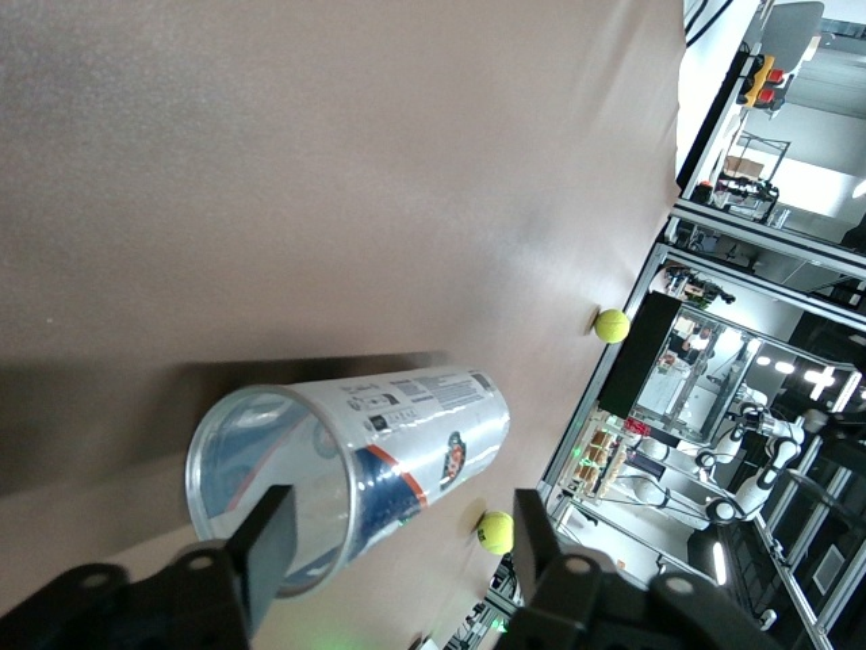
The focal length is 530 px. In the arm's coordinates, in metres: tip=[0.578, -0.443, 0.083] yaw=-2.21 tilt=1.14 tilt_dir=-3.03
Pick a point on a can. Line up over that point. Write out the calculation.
Can: at (371, 447)
Spot straight below the gripper: (224, 410)
Error right in the picture ≈ 0.020 m
Error up in the picture ≈ -0.006 m
Picture right, in the arm's axes = (cos(yaw), sin(yaw)) = (cos(-2.21), sin(-2.21)) = (-0.597, -0.803)
Picture up, in the arm's axes = (-sin(yaw), cos(yaw)) = (0.803, -0.597)
Move = error right · picture right + error up · picture up = 0.020 · (-0.597, -0.803) + (-0.006) · (0.803, -0.597) = (-0.017, -0.012) m
Goal = tip + move = (0.578, -0.443) + (-0.017, -0.012) = (0.561, -0.455) m
Length of the move = √((-0.017)² + (-0.012)²) = 0.021 m
Lined up already (within 0.02 m)? 0.021 ≥ 0.02, so no
